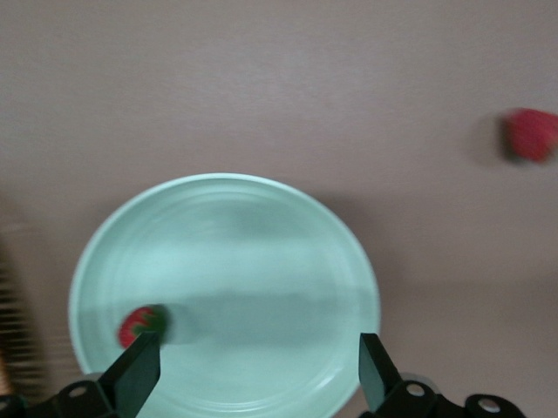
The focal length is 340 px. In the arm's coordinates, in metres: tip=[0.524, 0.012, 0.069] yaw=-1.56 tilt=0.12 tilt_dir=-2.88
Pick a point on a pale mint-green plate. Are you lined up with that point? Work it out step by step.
Pale mint-green plate: pixel (264, 280)
Going straight down, the gripper lands at: (263, 281)
Gap right in the picture: about 0.001 m
Gap up in the picture: about 0.000 m
Picture right, in the arm's axes = (cos(yaw), sin(yaw)) = (cos(-1.56), sin(-1.56)) = (0.011, -1.000)
Picture up, in the arm's axes = (-sin(yaw), cos(yaw)) = (1.000, 0.011)
Move = gap right * picture right + gap up * picture up = 0.001 * (0.011, -1.000) + 0.000 * (1.000, 0.011) = (0.000, -0.001) m
New position = tip + move = (0.524, 0.012) + (0.000, -0.001) = (0.524, 0.011) m
Distance to move = sqrt(0.000^2 + (-0.001)^2) = 0.001 m
Lined up (within 0.02 m)? 0.001 < 0.02, so yes
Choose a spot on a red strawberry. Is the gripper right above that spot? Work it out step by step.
Red strawberry: pixel (532, 128)
Going straight down, the gripper lands at: (263, 281)
Gap right in the picture: about 0.177 m
Gap up in the picture: about 0.100 m
Picture right, in the arm's axes = (cos(yaw), sin(yaw)) = (cos(-1.56), sin(-1.56)) = (0.011, -1.000)
Picture up, in the arm's axes = (-sin(yaw), cos(yaw)) = (1.000, 0.011)
Move = gap right * picture right + gap up * picture up = 0.177 * (0.011, -1.000) + 0.100 * (1.000, 0.011) = (0.102, -0.176) m
New position = tip + move = (0.524, 0.012) + (0.102, -0.176) = (0.626, -0.164) m
Distance to move = sqrt(0.102^2 + (-0.176)^2) = 0.203 m
Lined up (within 0.02 m)? 0.203 >= 0.02, so no
